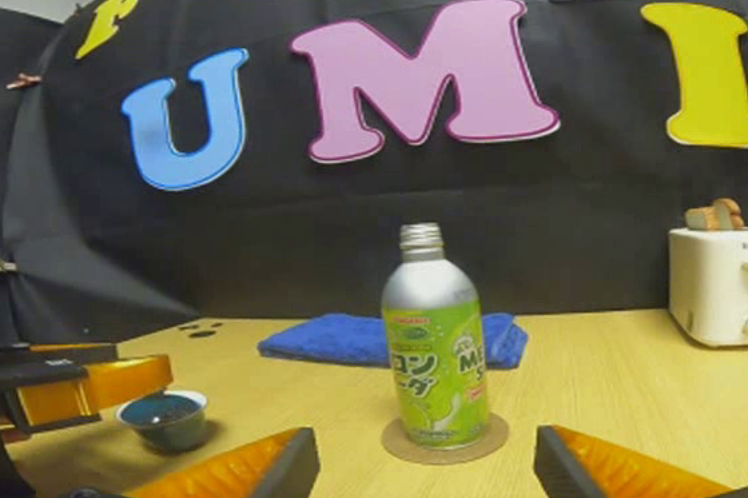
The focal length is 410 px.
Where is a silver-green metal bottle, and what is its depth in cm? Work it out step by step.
Pixel: (429, 305)
Endpoints: (388, 343), (480, 328)
Size in the image = √((480 − 388)² + (343 − 328)²) = 93 px
True size ≈ 6.1 cm
Depth = focal length × true size ÷ size in the image = 410 × 6.1 ÷ 93 = 26.9 cm
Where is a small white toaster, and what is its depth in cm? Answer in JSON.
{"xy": [732, 265], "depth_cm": 34.5}
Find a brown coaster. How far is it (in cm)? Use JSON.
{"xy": [394, 438], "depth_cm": 29.4}
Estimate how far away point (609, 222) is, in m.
0.526
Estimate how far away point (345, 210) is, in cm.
59.4
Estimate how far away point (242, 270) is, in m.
0.675
